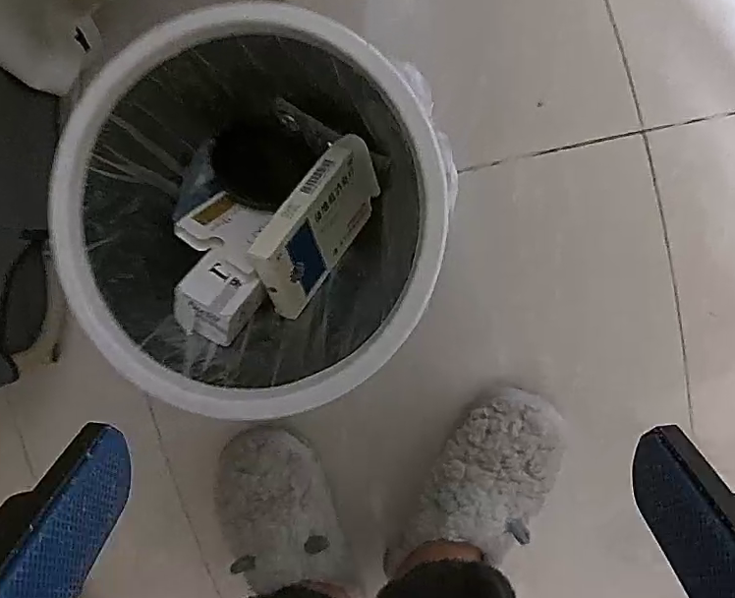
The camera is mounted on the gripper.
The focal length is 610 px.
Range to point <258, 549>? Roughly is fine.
57 centimeters
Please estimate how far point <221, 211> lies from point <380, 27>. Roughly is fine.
27 centimeters
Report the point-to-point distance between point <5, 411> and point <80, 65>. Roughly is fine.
43 centimeters
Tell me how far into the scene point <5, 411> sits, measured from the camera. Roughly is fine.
66 centimeters
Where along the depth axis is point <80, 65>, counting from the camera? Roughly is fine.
56 centimeters
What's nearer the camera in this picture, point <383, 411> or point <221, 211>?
Point <221, 211>
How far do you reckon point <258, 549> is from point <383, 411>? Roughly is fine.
20 centimeters
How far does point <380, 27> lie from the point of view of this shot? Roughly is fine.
57 centimeters
